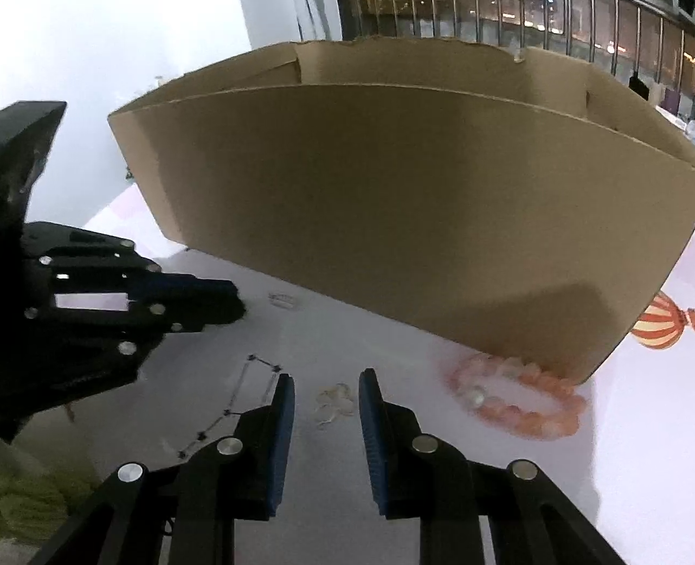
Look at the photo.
distance from camera to the surface at 377,19, in inches? 72.2 inches
Which is nearer to the camera, would you say: the surface at 575,333 or the surface at 208,298? the surface at 575,333
what is the distance from camera to the surface at 198,263 minus the distance to the surface at 360,505
Answer in inches. 4.2 inches
What's the distance from my viewpoint to the surface at 308,443, in inches? 5.0 inches
From the viewpoint of this shot, is the surface at 595,372 under 3 inches away? Reply YES or NO. NO
